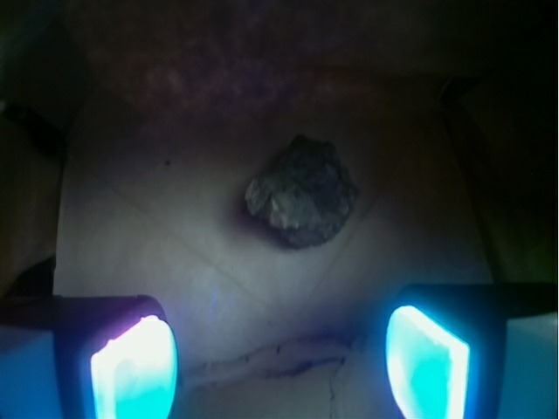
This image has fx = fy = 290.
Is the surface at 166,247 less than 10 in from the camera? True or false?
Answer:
true
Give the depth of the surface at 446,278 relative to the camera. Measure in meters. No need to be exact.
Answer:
0.12
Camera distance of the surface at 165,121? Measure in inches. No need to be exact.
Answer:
5
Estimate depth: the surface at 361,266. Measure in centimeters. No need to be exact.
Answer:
12
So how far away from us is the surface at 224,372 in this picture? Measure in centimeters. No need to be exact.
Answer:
10
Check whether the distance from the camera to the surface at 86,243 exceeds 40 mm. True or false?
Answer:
true
